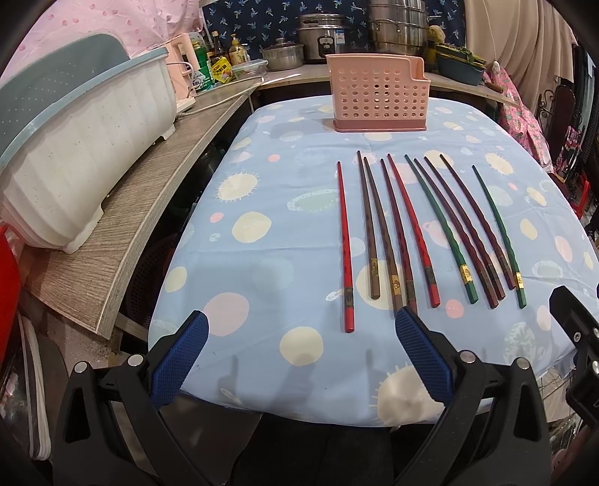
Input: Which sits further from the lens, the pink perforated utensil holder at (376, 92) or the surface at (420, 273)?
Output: the pink perforated utensil holder at (376, 92)
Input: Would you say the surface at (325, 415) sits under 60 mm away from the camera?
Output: no
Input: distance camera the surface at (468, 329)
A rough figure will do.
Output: 15 cm
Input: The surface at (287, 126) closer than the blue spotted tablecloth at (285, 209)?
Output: no
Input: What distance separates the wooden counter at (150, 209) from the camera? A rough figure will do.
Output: 22 cm
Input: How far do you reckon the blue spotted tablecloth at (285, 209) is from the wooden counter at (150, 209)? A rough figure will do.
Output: 16 cm
